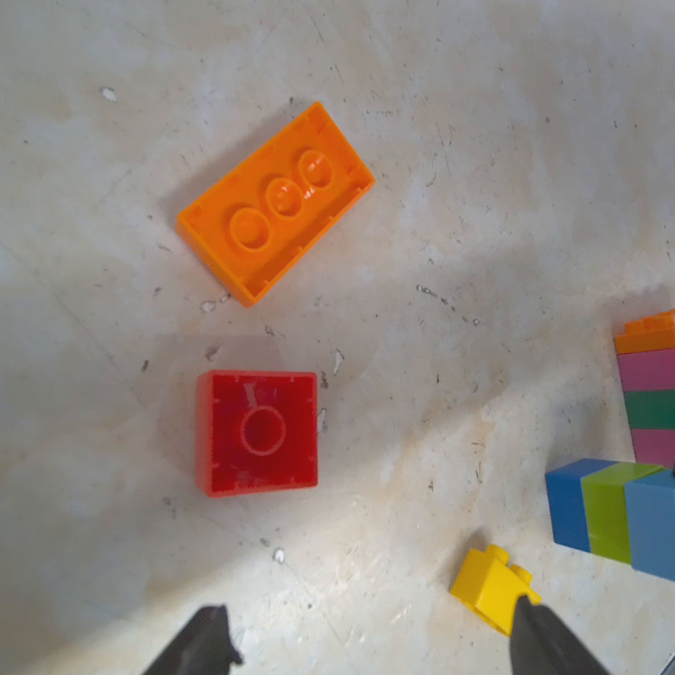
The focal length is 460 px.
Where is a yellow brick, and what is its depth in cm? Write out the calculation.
Location: (490, 586)
Edge pixels: (474, 612), (514, 565)
Size in the image = √((514 - 474)² + (612 - 565)²) = 62 px
Real size ≈ 2.3 cm
Depth = focal length × real size / size in the image = 460 × 2.3 / 62 = 17.1 cm
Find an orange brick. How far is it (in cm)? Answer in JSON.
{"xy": [255, 222], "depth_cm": 14.5}
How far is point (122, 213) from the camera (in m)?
0.135
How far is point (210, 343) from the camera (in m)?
0.144
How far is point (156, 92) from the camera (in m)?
0.141
